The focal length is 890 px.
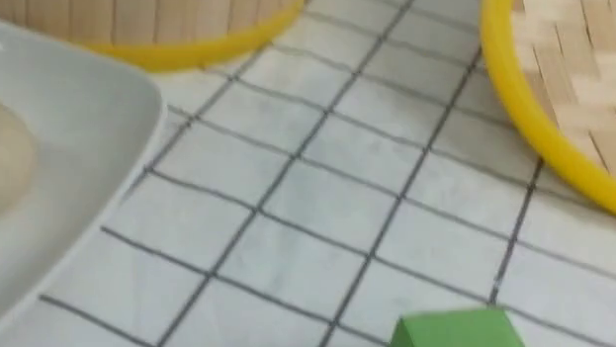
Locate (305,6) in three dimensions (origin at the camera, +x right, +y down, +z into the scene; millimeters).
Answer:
(-2, -88, 485)

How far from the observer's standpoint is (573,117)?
1.320ft

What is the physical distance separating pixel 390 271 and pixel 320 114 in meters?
0.10

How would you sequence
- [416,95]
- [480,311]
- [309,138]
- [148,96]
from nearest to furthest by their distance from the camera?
[480,311] < [148,96] < [309,138] < [416,95]

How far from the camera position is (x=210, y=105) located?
40.0cm

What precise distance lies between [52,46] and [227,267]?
0.13 m

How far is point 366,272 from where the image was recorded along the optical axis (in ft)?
1.09

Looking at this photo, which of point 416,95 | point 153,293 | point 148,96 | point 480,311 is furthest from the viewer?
point 416,95

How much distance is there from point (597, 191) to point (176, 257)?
176 mm

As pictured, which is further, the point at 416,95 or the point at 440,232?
the point at 416,95

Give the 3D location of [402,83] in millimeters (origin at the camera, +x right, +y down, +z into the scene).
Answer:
(46, -43, 440)

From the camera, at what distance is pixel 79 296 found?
0.30 metres

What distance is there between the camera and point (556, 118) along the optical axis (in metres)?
0.40

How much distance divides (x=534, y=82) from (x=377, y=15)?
0.11m

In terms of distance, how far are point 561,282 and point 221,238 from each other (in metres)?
0.13

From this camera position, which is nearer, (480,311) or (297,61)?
(480,311)

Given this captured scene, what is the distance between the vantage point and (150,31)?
0.40m

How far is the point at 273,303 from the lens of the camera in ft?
1.02

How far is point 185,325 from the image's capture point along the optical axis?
0.30 metres

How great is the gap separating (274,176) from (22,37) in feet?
0.40

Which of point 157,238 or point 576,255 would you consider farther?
point 576,255

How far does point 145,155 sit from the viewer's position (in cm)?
32.6

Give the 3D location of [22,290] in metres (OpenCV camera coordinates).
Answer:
(-0.092, 0.037, 0.283)
